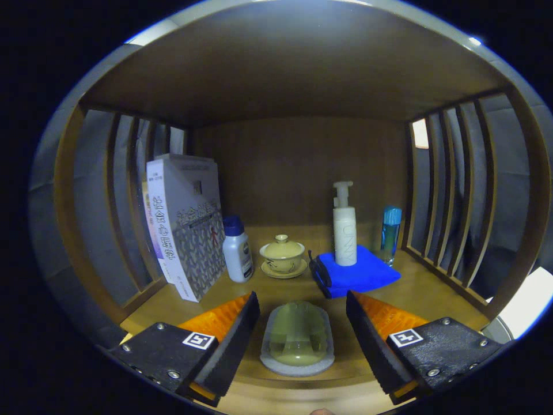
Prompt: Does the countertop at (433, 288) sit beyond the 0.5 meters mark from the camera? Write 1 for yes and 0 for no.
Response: 0

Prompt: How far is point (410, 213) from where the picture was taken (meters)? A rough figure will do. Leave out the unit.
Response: 0.36

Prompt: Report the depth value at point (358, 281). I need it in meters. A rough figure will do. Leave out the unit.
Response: 0.26

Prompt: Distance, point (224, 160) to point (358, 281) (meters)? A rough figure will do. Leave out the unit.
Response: 0.39

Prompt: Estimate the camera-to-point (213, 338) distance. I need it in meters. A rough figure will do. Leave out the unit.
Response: 0.07

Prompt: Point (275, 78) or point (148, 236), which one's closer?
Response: point (275, 78)

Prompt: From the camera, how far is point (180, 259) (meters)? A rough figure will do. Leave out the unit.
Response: 0.23

